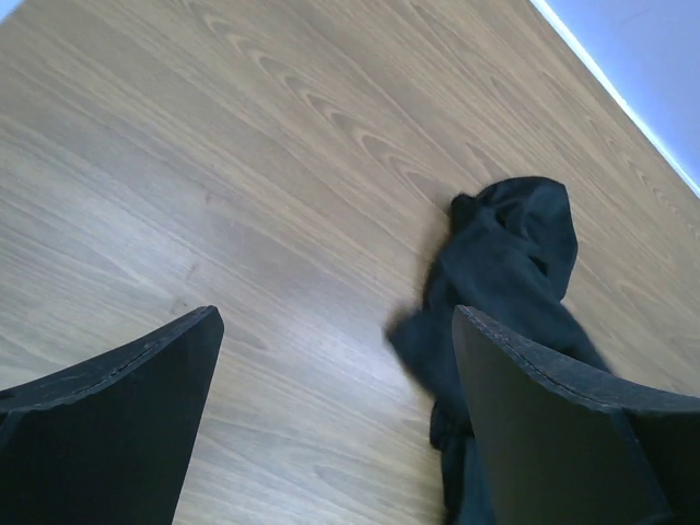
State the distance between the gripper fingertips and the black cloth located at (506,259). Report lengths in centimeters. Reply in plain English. My estimate: 33.3cm.
